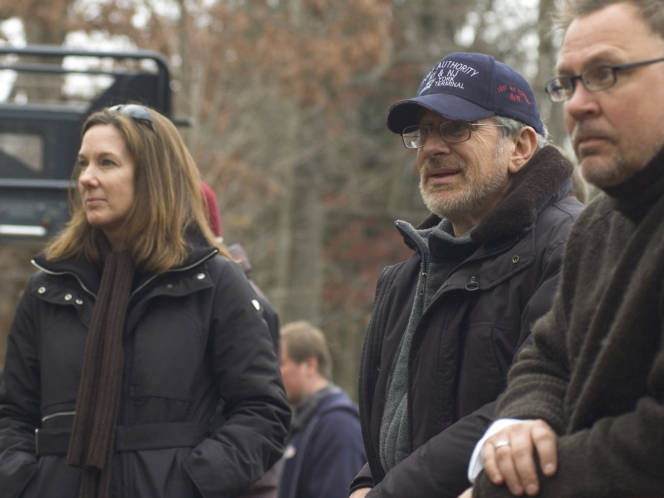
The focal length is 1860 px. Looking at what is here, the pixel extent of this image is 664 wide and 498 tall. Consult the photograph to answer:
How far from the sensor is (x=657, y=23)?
11.8ft

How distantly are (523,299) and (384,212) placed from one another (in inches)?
1034

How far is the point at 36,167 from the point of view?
493 inches

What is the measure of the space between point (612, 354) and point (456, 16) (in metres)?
27.6

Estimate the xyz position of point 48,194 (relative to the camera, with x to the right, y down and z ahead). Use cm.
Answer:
(-187, -36, 1228)

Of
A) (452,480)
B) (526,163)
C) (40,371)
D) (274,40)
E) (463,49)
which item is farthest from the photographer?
(463,49)

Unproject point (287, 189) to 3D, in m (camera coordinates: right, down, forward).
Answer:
(-0.65, -0.86, 26.87)

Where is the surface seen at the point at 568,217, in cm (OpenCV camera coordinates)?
(68, -9, 536)

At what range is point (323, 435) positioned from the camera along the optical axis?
34.9ft

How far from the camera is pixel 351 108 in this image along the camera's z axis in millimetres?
30285

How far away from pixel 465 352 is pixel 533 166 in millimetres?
750

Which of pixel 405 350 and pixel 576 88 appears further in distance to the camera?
pixel 405 350

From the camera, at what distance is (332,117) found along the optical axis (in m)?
27.9

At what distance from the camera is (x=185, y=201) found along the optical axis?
7281 millimetres

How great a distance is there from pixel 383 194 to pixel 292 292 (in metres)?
8.72

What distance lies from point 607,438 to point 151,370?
3179mm

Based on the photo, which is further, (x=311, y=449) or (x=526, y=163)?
(x=311, y=449)

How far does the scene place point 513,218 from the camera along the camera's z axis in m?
5.27

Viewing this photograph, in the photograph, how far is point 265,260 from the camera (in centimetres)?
2712

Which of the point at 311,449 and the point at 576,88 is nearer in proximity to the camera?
the point at 576,88

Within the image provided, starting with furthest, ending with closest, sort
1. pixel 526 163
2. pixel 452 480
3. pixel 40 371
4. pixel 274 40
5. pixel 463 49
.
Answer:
pixel 463 49, pixel 274 40, pixel 40 371, pixel 526 163, pixel 452 480

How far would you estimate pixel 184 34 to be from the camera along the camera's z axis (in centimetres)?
1969

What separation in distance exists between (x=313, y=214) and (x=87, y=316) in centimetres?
2190
